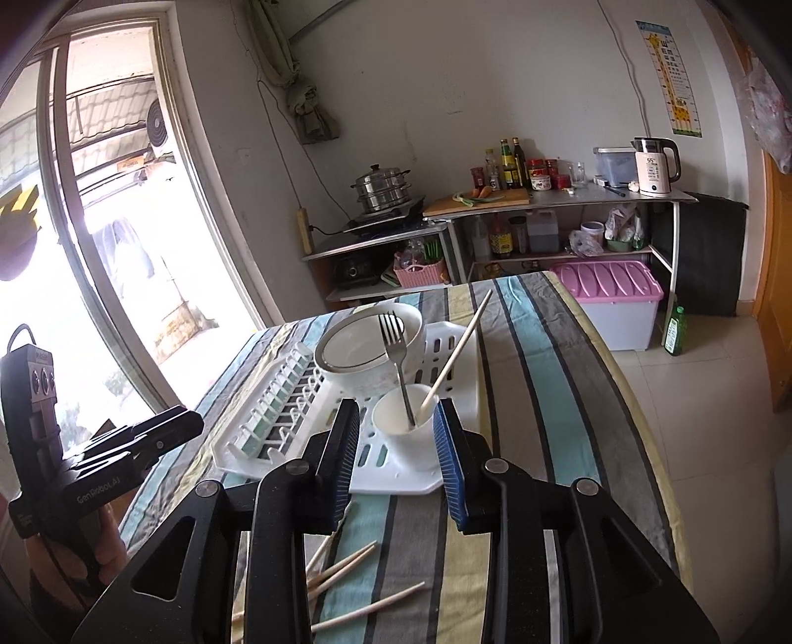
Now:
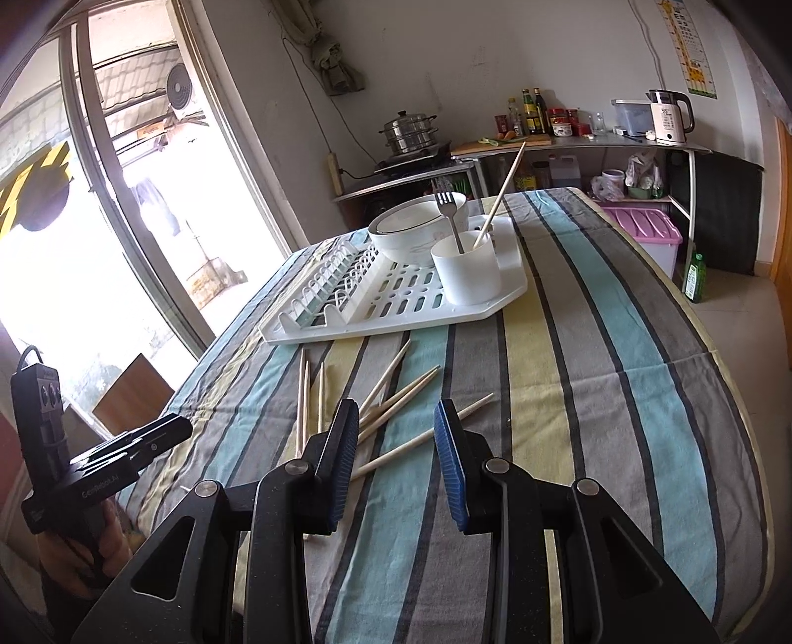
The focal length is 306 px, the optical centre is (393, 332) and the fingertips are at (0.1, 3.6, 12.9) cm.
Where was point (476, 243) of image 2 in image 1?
[425, 402]
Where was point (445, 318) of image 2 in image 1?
[386, 489]
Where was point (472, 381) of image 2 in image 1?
[408, 564]
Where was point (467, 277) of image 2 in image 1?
[410, 450]
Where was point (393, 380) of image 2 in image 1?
[333, 549]
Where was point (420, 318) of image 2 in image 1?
[362, 482]
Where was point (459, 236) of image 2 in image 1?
[407, 391]
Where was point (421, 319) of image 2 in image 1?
[363, 484]
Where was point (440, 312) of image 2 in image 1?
[383, 477]
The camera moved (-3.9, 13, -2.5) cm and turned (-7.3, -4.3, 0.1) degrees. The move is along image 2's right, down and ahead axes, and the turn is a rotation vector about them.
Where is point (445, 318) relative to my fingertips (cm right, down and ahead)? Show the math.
Same point in image 1: (386, 489)
Lens distortion: too large to triangulate
Depth by eye: about 30.8 cm
Right of the camera = (x - centre x) * depth / focal length = (445 - 393) * 30.8 / 306 = 5.2 cm
Down from the camera = (y - centre y) * depth / focal length = (318 - 332) * 30.8 / 306 = -1.4 cm
Offset = (right, down, depth) - fingertips = (5.2, -1.4, 30.8) - (0.1, 3.6, 12.9) = (5.1, -5.0, 17.9) cm
Between the fingers? no
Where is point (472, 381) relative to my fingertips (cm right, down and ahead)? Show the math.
Same point in image 1: (408, 564)
Lens distortion: too large to triangulate
Depth by eye: about 25.6 cm
Right of the camera: about 6.9 cm
Down from the camera: about 4.3 cm
Offset = (right, down, depth) - fingertips = (6.9, 4.3, 25.6) - (0.1, 3.6, 12.9) = (6.8, 0.7, 12.7) cm
Between the fingers? no
